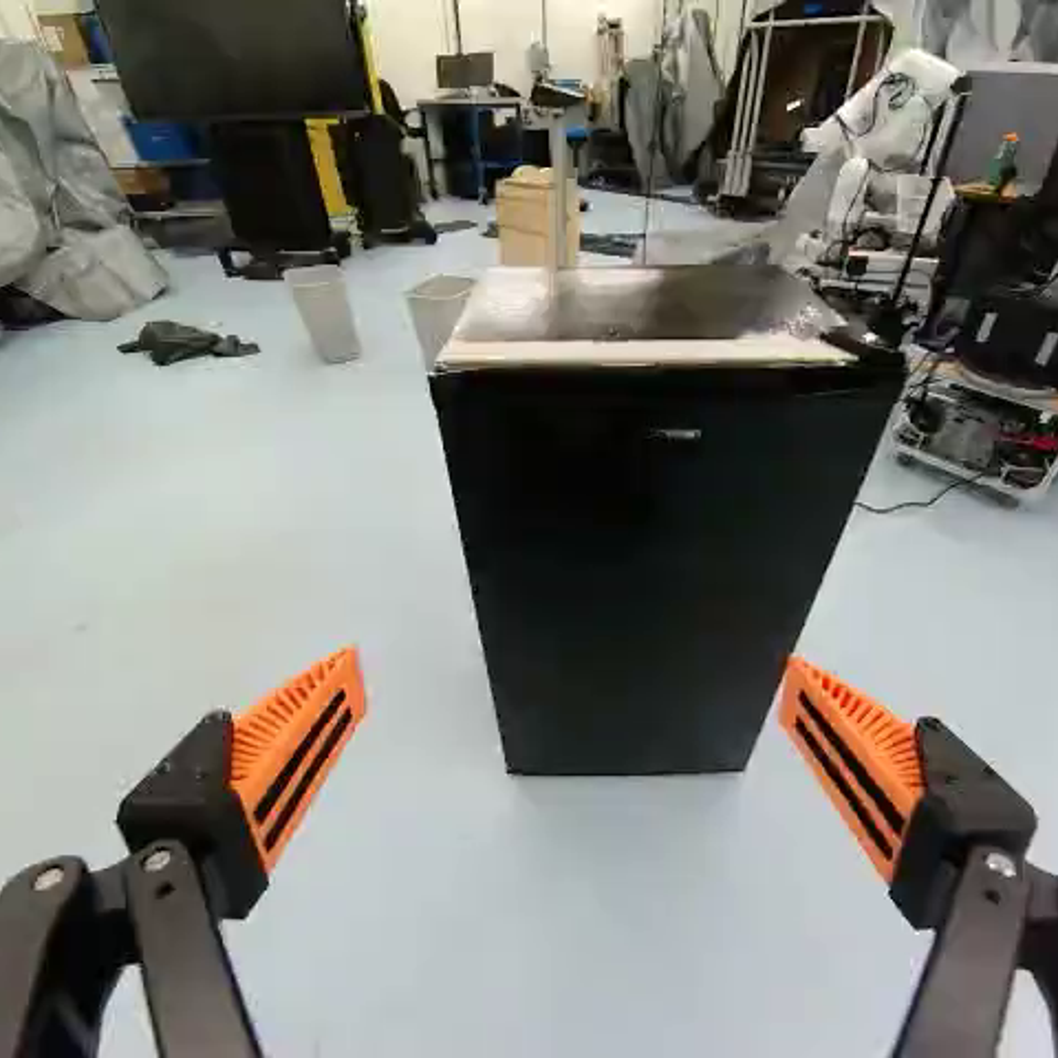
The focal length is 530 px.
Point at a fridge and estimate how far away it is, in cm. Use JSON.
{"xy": [635, 576], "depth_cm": 68.3}
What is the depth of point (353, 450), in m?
1.979
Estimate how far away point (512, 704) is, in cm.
87.3
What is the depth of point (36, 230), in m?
2.887
